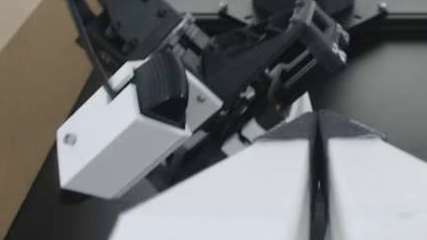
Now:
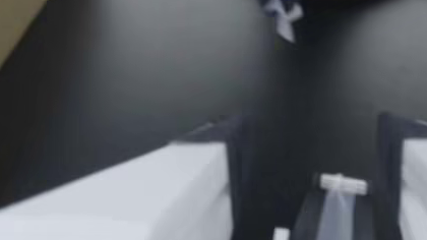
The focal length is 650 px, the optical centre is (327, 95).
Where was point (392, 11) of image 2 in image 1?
[371, 62]
